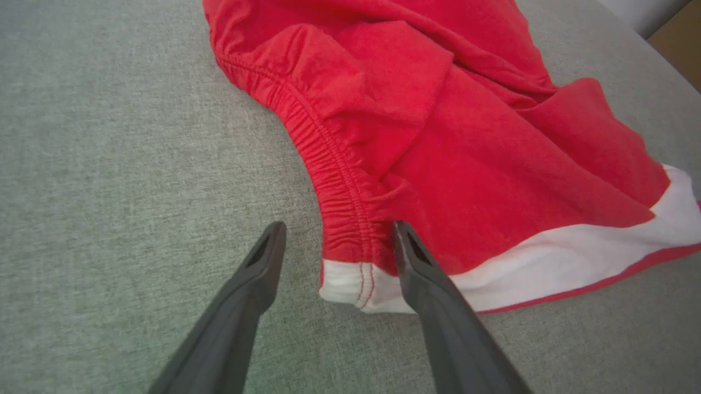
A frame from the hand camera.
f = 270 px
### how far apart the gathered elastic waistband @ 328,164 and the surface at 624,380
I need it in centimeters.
My estimate is 20.2 cm.

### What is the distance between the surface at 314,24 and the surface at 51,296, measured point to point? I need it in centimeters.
Somewhere around 17.9 cm.

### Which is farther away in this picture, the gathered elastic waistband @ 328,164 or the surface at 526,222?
The surface at 526,222 is further away.

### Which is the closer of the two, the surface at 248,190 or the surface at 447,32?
The surface at 248,190 is closest.

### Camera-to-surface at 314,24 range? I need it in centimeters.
Estimated at 15.3 cm.

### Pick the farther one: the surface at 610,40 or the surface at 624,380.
It would be the surface at 610,40.

